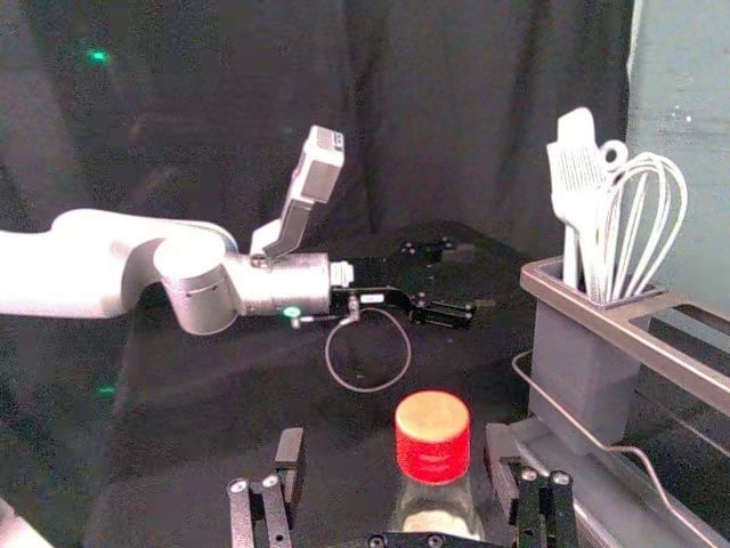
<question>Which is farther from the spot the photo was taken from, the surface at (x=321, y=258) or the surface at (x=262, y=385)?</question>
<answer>It's the surface at (x=262, y=385).</answer>
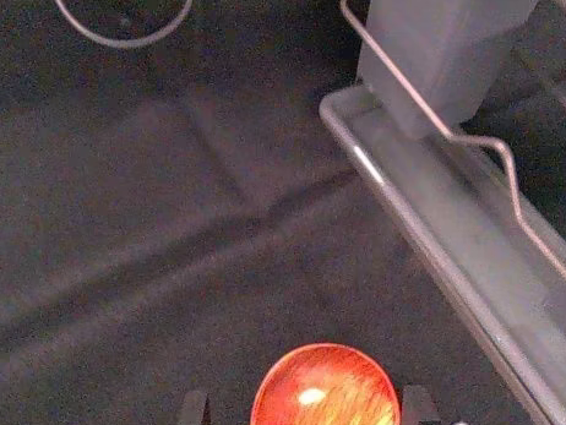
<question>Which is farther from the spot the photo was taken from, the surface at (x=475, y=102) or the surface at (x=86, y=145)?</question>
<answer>It's the surface at (x=86, y=145).</answer>
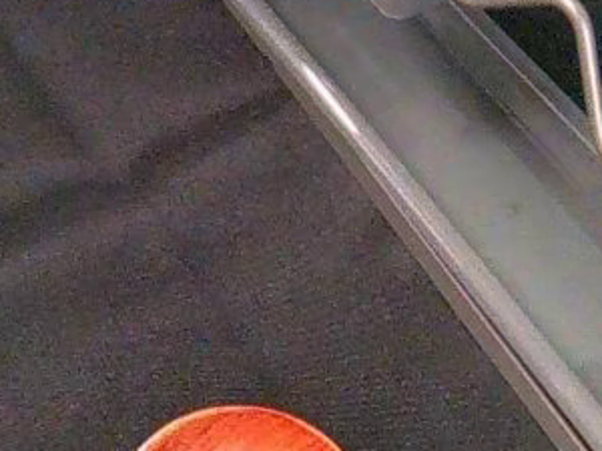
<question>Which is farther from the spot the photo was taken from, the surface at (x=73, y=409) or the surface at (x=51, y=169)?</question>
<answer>It's the surface at (x=51, y=169).</answer>
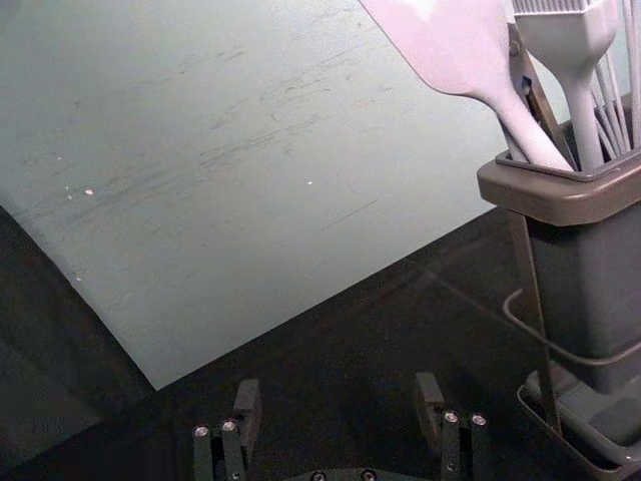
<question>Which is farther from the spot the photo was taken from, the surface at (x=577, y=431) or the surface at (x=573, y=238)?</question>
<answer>It's the surface at (x=577, y=431).</answer>
